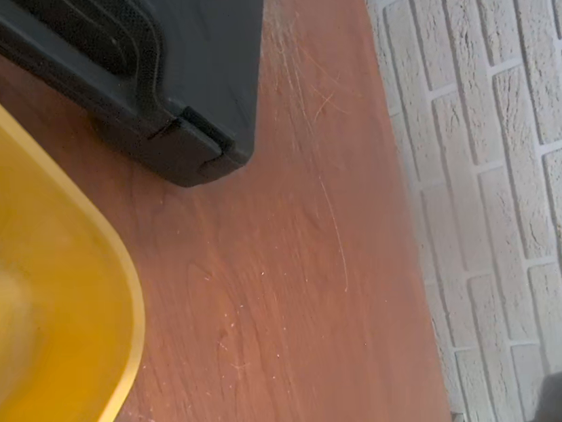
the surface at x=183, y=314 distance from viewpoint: 30.2 centimetres
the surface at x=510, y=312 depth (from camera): 64.8 centimetres
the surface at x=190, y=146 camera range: 27.3 centimetres
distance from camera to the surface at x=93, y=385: 18.3 centimetres
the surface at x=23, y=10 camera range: 22.4 centimetres
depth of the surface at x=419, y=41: 70.6 centimetres
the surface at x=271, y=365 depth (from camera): 35.7 centimetres
